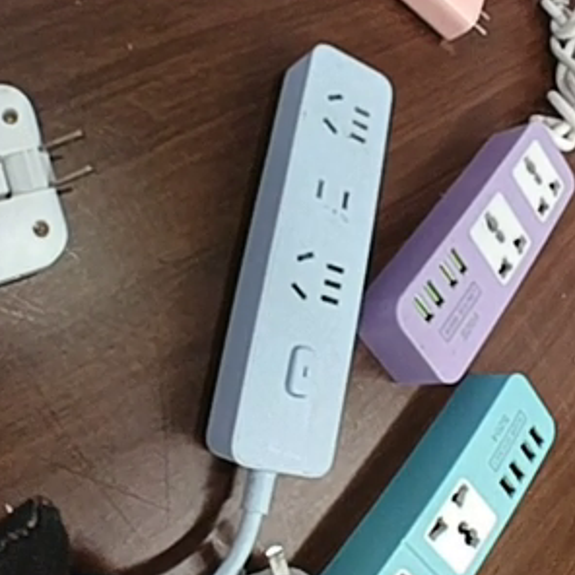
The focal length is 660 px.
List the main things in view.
Power strips, plugs, cords, a dark fuzzy object
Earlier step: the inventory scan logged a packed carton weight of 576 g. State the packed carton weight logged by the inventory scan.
576 g
i need the depth for the pale blue socket strip @ <300, 288>
I need it in centimeters. Just the number.
24.2
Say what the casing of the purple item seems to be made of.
It seems to be made of hard plastic.
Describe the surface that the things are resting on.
A dark brown wood-look surface
